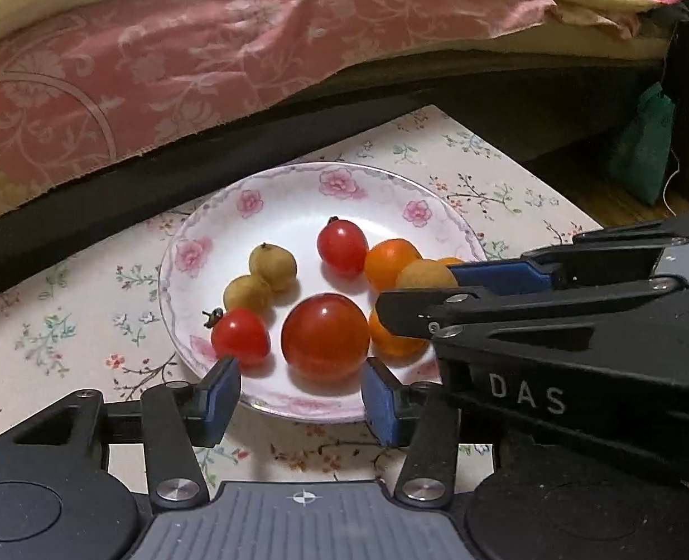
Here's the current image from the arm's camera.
point x=653, y=150 z-depth	30.9 inches
point x=72, y=529 z-depth	1.7 inches
point x=529, y=342 z-depth	3.4 inches
point x=319, y=369 z-depth	7.5 inches
point x=208, y=411 z-depth	4.0 inches
point x=401, y=58 z-depth	14.0 inches
distance between point x=72, y=529 and point x=653, y=150	45.4 inches
depth at point x=28, y=192	8.5 inches
